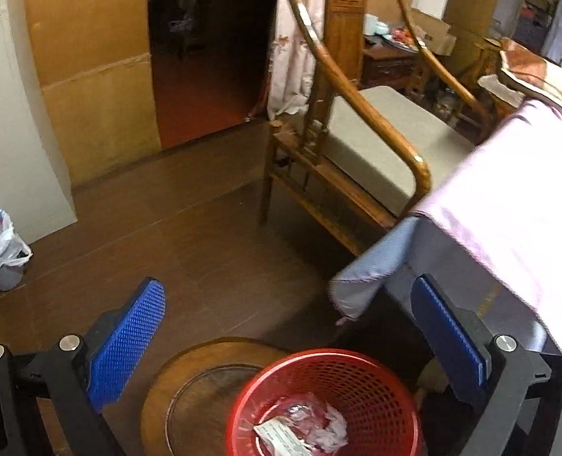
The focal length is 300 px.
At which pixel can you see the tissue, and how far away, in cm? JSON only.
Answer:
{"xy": [333, 424], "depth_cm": 38.2}

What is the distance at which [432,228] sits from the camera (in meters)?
0.20

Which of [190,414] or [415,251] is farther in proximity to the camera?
[190,414]

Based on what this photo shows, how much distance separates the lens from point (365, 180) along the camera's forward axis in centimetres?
66.3

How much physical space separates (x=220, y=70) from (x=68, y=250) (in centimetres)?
160.4

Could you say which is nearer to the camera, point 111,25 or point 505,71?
point 505,71

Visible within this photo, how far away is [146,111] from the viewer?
1.10 metres

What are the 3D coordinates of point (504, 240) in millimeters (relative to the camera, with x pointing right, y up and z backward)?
(165, -14, -181)

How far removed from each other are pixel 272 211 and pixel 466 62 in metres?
1.90

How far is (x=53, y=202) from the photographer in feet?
2.66

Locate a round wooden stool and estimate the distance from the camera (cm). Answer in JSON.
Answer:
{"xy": [183, 399], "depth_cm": 40.5}

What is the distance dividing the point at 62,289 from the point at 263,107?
1359 millimetres

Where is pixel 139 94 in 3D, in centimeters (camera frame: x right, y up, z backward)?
(-56.9, 51.5, -103.3)

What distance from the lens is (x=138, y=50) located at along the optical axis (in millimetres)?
913

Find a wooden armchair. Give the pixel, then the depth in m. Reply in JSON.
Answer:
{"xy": [366, 144], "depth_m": 0.670}

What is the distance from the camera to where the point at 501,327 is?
170mm

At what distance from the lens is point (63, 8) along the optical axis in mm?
606

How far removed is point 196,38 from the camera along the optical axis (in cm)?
220.6

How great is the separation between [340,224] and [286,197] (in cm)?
44.5

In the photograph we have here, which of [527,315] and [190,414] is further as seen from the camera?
[190,414]
